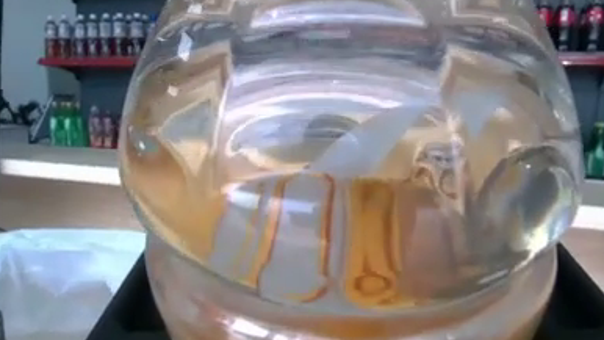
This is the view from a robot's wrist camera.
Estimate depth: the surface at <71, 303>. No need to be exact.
47 centimeters.
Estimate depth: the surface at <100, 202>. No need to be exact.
74 centimeters.
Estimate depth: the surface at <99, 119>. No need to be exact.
208 centimeters.
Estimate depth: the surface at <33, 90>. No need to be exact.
314 centimeters.
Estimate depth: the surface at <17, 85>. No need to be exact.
318 centimeters.
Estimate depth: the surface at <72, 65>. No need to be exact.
197 centimeters.
